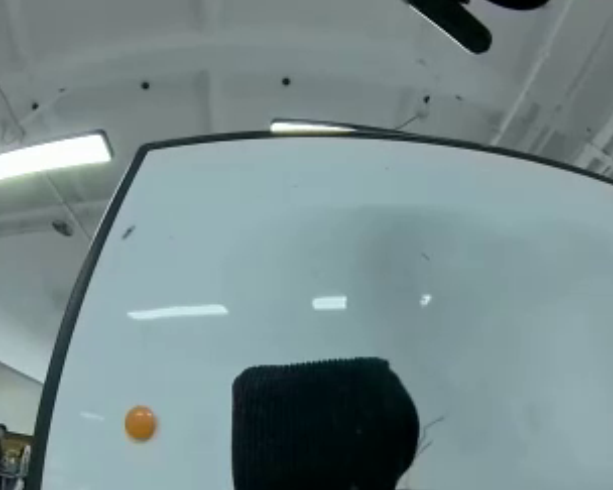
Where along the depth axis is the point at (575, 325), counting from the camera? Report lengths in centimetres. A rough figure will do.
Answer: 28 centimetres
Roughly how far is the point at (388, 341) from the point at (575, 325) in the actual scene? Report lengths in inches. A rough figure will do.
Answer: 9 inches
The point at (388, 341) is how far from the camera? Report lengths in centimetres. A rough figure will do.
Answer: 27 centimetres
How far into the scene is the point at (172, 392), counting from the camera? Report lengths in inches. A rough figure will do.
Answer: 9 inches
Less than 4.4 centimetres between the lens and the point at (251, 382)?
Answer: nope
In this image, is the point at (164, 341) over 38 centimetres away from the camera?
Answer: nope
